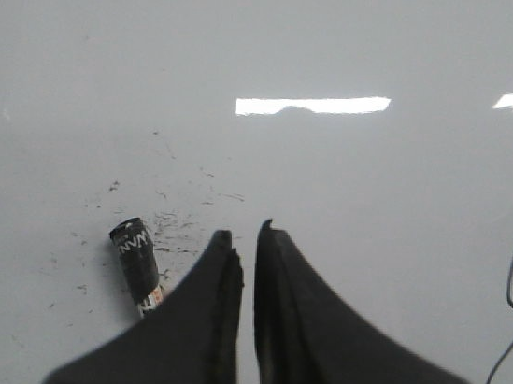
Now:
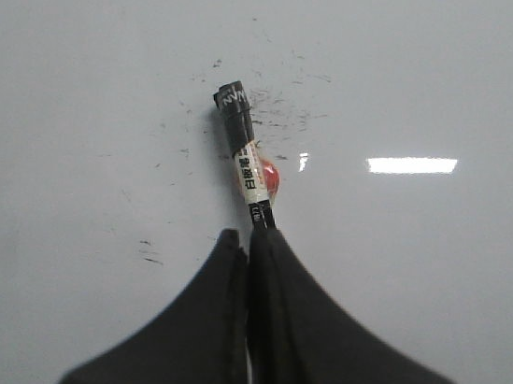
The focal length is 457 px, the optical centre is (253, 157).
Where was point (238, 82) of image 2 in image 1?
[138, 220]
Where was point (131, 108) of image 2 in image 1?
[13, 244]
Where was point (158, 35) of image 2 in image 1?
[39, 155]
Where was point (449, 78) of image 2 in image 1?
[367, 192]
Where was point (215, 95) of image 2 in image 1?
[112, 234]
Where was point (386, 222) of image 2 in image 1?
hidden
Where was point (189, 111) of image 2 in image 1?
[84, 243]
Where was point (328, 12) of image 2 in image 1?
[239, 123]
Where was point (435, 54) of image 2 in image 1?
[353, 167]
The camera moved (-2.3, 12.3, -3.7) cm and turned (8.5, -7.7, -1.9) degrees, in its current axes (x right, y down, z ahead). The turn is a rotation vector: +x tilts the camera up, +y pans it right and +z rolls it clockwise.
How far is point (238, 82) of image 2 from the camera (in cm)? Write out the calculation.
Same point in image 1: (138, 220)
Lens distortion: small
Without the rotation = (138, 220) rotated by (-8.5, 7.7, 1.9) degrees = (196, 286)
Disparity in y = 286 − 82 = 204 px
Pixels from centre = 286 − 157 = 129 px
Depth = (focal length × move down − pixels from centre × move ahead) / disparity = (457 × 12.3 − 129 × (-3.7)) / 204 = (5621.1 − (-477.3)) / 204 = 6098.4 / 204 = 29.9 cm
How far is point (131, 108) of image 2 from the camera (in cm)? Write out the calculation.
Same point in image 1: (13, 244)
Lens distortion: small
Without the rotation = (13, 244) rotated by (-8.5, 7.7, 1.9) degrees = (76, 302)
Disparity in y = 302 − 108 = 194 px
Pixels from centre = 302 − 157 = 145 px
Depth = (focal length × move down − pixels from centre × move ahead) / disparity = (457 × 12.3 − 145 × (-3.7)) / 194 = (5621.1 − (-536.5)) / 194 = 6157.6 / 194 = 31.7 cm
